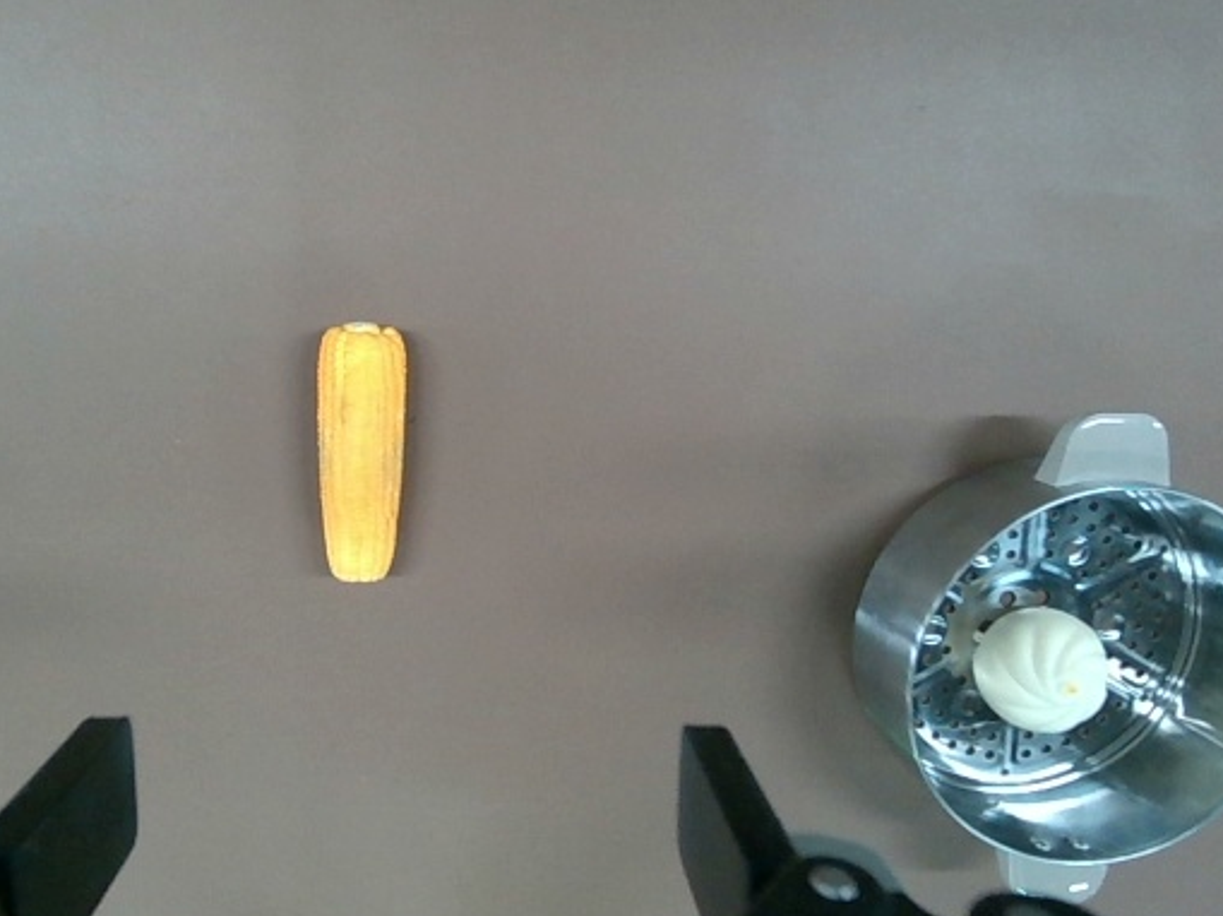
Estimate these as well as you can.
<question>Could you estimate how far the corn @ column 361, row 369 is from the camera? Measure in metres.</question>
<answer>0.526 metres</answer>
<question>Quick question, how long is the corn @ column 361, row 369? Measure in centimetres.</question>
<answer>15.4 centimetres</answer>
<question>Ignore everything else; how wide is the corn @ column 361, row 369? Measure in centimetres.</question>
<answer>4.9 centimetres</answer>
